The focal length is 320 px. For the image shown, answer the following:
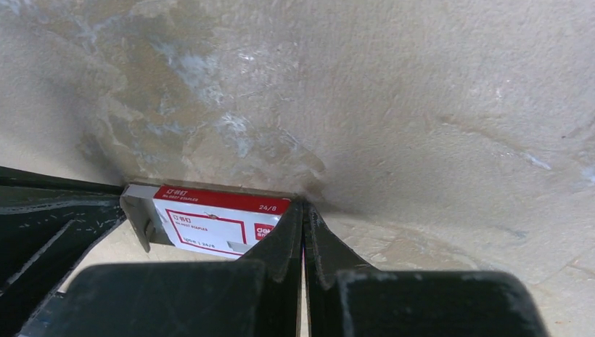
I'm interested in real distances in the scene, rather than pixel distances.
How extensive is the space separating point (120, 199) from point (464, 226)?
166 millimetres

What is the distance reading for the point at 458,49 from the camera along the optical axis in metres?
0.094

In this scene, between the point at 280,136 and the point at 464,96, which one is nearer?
the point at 464,96

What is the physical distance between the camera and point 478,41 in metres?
0.092

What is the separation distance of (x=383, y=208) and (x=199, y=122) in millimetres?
88

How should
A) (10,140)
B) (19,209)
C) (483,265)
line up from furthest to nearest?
(10,140)
(483,265)
(19,209)

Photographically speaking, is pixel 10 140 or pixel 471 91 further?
pixel 10 140

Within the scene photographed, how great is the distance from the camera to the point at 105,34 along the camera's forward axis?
0.119 metres

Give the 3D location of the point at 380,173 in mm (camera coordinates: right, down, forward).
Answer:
(34, 2, 129)

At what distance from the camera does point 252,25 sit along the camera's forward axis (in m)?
0.105

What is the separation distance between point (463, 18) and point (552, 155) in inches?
2.36

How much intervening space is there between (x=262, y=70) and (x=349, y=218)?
0.078m

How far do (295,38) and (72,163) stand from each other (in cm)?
14.3

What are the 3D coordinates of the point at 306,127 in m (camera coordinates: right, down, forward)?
(0.004, -0.016, 0.124)

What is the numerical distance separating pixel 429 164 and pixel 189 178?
4.37 inches

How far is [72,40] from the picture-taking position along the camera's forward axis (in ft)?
0.407

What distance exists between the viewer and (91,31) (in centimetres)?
12.0

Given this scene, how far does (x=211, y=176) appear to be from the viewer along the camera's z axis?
15.3 centimetres

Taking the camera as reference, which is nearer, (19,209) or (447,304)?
(447,304)

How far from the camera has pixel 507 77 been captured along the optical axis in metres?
0.096

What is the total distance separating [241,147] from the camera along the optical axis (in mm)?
138

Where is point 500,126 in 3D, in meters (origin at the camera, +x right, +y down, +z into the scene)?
(0.069, -0.015, 0.105)

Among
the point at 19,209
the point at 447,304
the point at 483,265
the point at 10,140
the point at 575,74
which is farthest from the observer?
the point at 10,140
